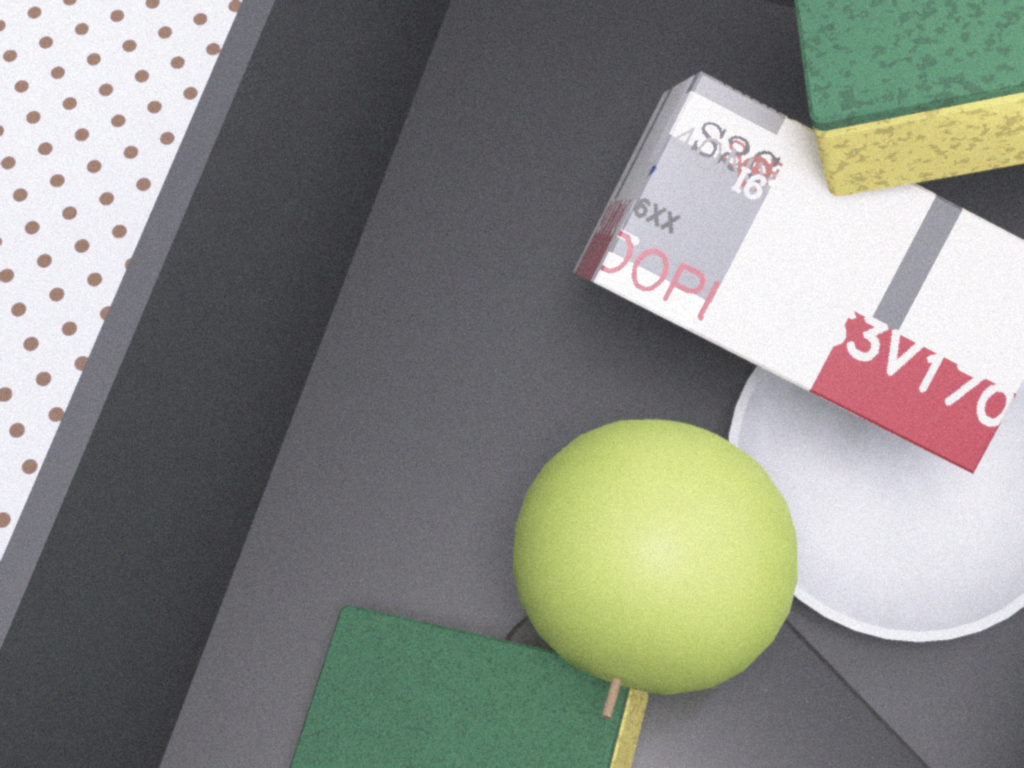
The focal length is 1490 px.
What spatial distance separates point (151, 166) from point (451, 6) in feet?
0.41

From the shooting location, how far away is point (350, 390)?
0.51 m

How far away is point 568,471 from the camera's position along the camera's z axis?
0.39 meters

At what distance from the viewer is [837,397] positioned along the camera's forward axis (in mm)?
410

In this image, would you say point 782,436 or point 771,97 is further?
point 771,97

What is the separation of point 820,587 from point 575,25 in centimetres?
22.6

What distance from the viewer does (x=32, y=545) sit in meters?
0.32

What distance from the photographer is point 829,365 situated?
0.41 meters

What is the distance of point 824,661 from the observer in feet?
1.54

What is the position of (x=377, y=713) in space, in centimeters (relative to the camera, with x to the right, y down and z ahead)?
(-4.0, 9.7, 44.0)

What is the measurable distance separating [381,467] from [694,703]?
12.9 centimetres

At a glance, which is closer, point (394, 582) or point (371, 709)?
point (371, 709)

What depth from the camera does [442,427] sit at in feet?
1.65

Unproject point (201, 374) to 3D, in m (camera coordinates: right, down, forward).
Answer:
(-0.082, -0.003, 0.394)

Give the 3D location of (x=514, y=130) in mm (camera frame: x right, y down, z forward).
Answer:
(1, -92, 539)

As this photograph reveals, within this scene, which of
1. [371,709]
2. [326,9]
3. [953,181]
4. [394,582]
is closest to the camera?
[326,9]

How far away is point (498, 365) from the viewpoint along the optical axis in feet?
1.68

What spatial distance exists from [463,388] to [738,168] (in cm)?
14.5

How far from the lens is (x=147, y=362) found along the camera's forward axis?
35.1 cm

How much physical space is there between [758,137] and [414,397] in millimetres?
162

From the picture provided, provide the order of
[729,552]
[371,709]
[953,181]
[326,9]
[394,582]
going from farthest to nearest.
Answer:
[953,181]
[394,582]
[371,709]
[326,9]
[729,552]

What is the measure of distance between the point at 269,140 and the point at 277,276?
0.183ft
